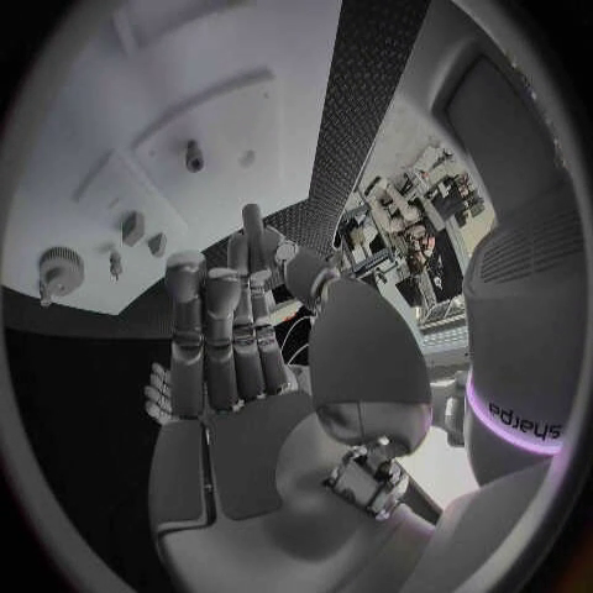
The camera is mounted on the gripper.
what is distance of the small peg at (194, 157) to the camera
8.9 centimetres
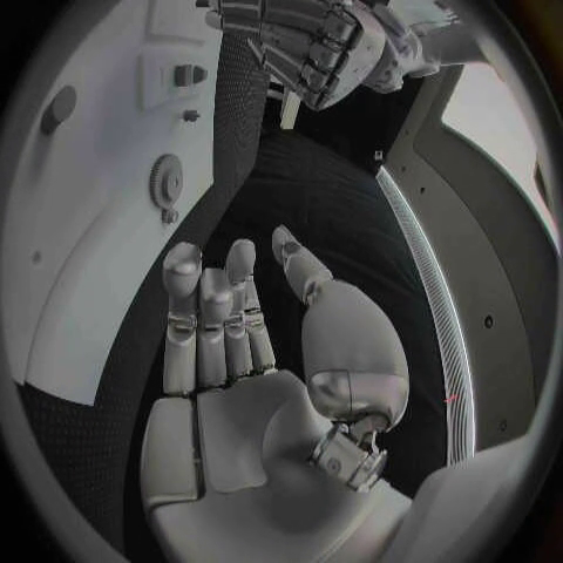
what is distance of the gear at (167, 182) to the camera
15.7 centimetres
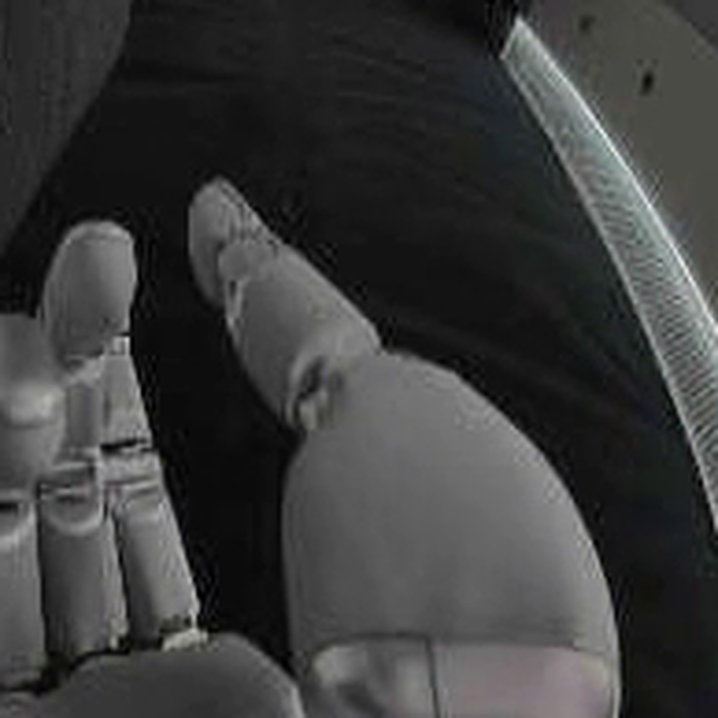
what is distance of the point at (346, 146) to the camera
139.6 centimetres
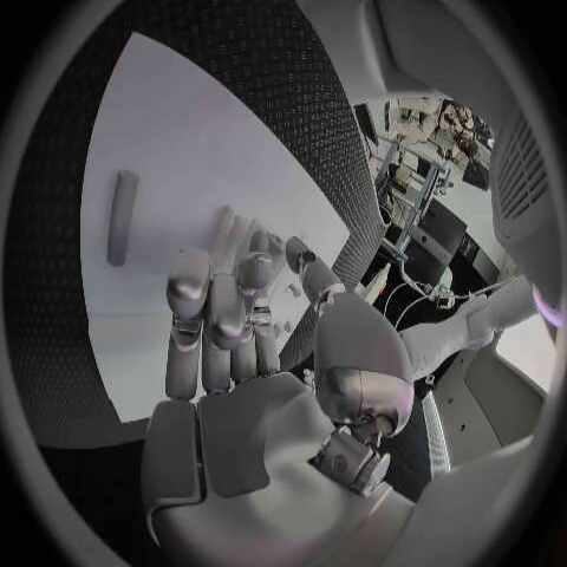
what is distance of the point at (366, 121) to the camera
63.7 centimetres
